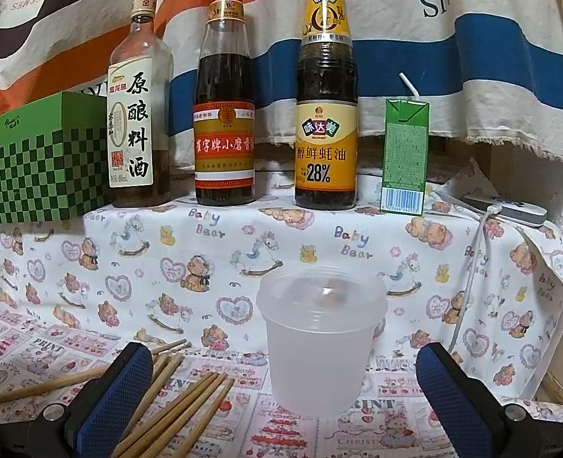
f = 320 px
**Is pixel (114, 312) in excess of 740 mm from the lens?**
no

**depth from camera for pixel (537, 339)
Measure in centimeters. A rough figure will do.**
Roughly 27 cm from the viewpoint.

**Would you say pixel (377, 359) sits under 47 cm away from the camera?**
yes

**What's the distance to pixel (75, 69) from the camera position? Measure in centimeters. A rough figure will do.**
Roughly 34 cm.

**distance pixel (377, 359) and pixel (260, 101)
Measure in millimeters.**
About 304 mm, straight-line.

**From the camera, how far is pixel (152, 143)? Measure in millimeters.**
Roughly 301 mm.

